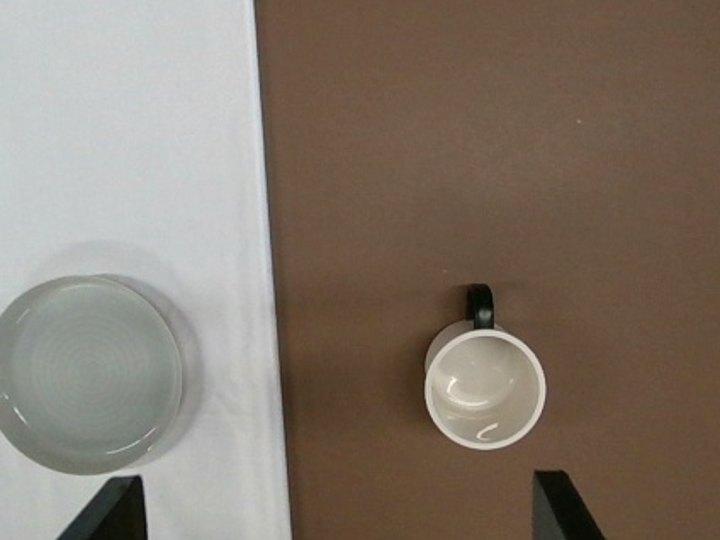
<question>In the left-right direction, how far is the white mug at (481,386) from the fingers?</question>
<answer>10.3 cm right.</answer>
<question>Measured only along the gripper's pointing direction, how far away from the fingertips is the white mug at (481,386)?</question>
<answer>41.5 cm.</answer>
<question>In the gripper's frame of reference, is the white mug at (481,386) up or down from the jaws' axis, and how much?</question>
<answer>11.6 cm down.</answer>
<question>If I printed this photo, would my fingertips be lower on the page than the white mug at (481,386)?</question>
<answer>Yes.</answer>
